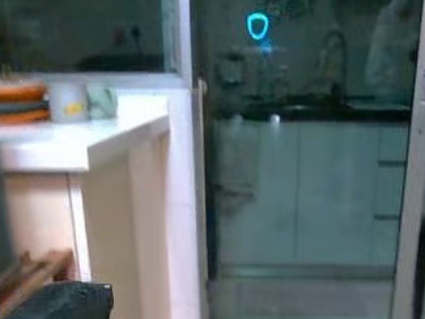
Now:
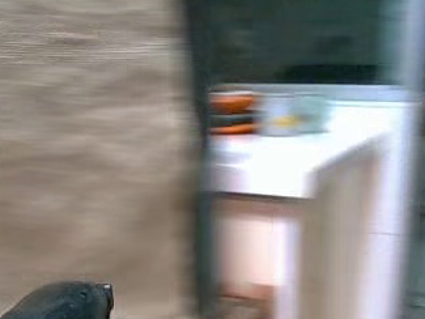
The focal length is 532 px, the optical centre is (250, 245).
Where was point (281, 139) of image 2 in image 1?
[72, 124]
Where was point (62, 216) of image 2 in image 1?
out of view
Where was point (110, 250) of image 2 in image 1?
out of view
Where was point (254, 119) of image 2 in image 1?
[45, 106]
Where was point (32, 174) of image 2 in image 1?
out of view
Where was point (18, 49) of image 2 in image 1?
out of view
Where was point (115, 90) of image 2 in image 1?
out of view
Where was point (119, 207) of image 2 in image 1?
out of view
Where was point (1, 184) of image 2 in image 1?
out of view
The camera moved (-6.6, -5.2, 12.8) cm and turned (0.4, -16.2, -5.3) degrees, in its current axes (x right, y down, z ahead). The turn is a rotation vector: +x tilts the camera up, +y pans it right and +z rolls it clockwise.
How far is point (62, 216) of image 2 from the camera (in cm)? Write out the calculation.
In image 1: out of view, so can't triangulate
Depth by eye ≈ 33.7 cm
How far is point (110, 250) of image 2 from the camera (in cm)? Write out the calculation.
In image 1: out of view, so can't triangulate
Depth by eye ≈ 38.8 cm
